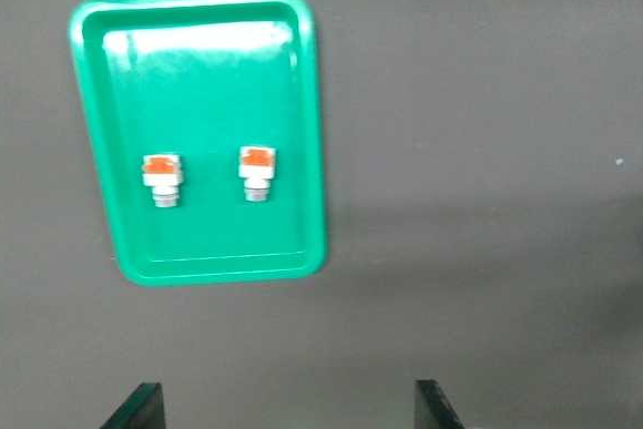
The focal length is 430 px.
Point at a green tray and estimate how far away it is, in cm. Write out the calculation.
Pixel: (200, 77)
Opposite edges: (92, 144), (319, 132)
Size in the image = √((319 - 92)² + (144 - 132)²) = 227 px
True size ≈ 26.5 cm
Depth = focal length × true size / size in the image = 430 × 26.5 / 227 = 50.2 cm
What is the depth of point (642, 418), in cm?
68.3
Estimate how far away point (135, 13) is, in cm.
46.4
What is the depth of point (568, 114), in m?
0.528
